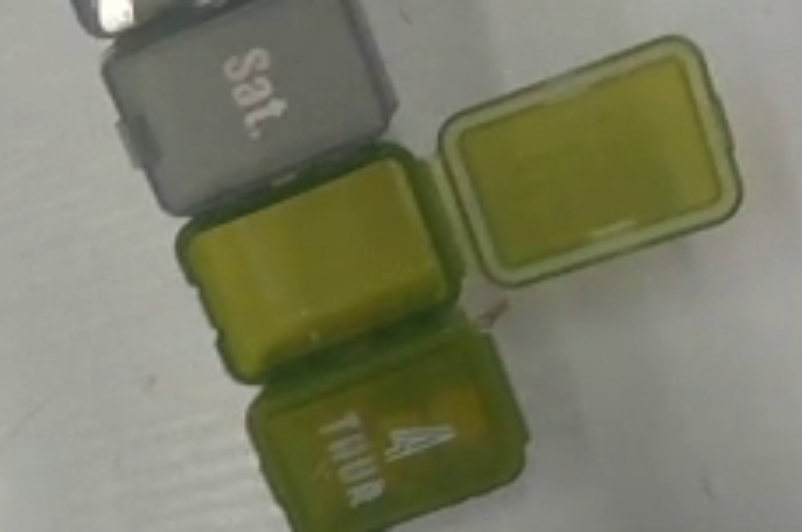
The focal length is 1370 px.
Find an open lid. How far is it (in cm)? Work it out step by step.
Position in the image: (586, 162)
Edge pixels: (559, 78), (625, 252)
Apparent size = sqrt((625 - 559)^2 + (252 - 78)^2) = 186 px
True size: about 3.2 cm
Depth = focal length * true size / apparent size = 1370 * 3.2 / 186 = 23.6 cm
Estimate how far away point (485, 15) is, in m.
0.256
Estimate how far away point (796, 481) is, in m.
0.244
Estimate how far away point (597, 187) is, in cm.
22.7
